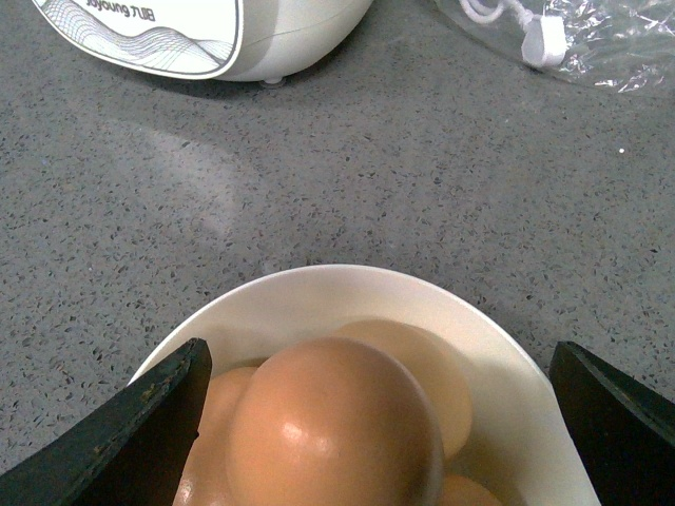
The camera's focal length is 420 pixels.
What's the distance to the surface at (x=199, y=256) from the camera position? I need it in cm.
19.4 centimeters
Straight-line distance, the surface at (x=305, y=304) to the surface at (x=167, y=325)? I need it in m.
0.073 meters
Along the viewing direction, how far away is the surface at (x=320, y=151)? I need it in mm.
241 millimeters
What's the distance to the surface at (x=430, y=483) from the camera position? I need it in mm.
74 millimeters
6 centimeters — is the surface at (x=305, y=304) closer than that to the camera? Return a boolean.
False
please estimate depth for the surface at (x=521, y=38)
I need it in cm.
30.7 centimeters
